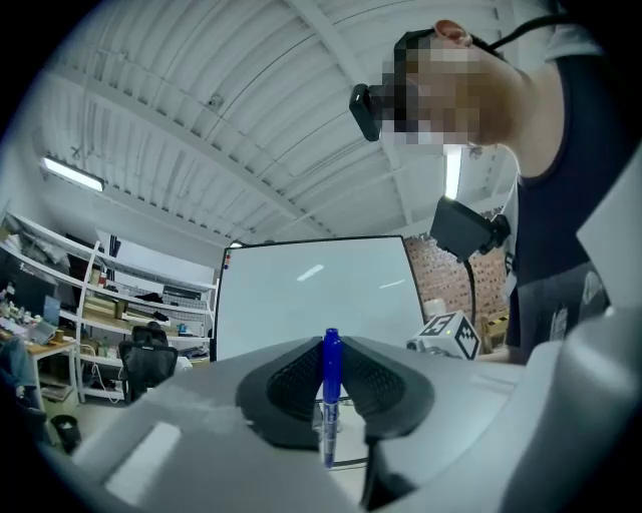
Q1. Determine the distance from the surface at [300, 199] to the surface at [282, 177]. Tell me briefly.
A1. About 0.43 meters.

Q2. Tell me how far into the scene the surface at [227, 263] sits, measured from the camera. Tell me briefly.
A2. Depth: 0.83 meters.

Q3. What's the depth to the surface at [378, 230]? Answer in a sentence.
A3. It's roughly 2.95 meters from the lens.

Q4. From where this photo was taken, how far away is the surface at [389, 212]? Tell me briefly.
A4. Somewhere near 2.45 meters.

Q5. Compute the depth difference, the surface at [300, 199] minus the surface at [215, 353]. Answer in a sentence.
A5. The surface at [300, 199] is farther by 1.42 meters.

